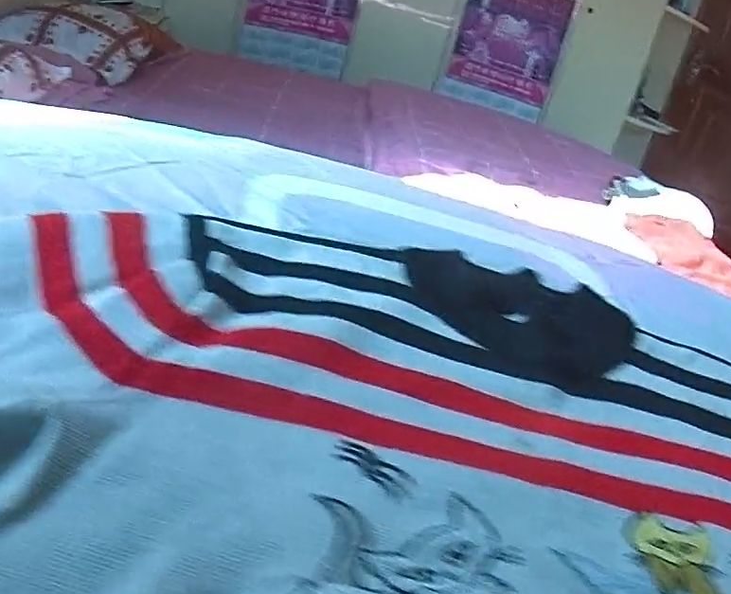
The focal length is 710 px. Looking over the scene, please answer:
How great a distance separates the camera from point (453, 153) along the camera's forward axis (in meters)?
1.582

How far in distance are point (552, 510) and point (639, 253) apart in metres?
1.184

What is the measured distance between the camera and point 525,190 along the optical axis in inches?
57.27

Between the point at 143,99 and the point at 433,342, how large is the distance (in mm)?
1388

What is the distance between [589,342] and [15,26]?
1.722m

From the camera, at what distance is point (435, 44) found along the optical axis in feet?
8.502

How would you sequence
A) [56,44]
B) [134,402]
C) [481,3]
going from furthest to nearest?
[481,3] → [56,44] → [134,402]

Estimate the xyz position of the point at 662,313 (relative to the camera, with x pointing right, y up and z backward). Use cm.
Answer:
(22.0, -0.4, -49.6)

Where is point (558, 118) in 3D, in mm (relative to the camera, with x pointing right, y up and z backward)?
(779, 728, -2730)

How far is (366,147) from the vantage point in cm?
156.7

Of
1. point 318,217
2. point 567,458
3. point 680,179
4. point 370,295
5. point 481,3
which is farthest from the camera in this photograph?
point 680,179

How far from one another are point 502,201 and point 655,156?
91.52 inches

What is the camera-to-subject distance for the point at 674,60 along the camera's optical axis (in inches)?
119.36

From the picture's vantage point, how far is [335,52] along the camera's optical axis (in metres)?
2.594

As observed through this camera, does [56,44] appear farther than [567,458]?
Yes

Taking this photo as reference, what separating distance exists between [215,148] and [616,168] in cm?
174.7

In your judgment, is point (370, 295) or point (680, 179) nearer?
point (370, 295)

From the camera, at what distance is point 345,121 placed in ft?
5.726

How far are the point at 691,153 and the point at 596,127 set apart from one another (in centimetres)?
87.7

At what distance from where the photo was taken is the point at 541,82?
2.664 metres

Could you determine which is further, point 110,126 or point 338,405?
point 110,126

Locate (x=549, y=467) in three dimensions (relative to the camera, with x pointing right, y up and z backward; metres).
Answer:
(0.084, -0.073, -0.306)

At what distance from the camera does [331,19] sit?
2.534m
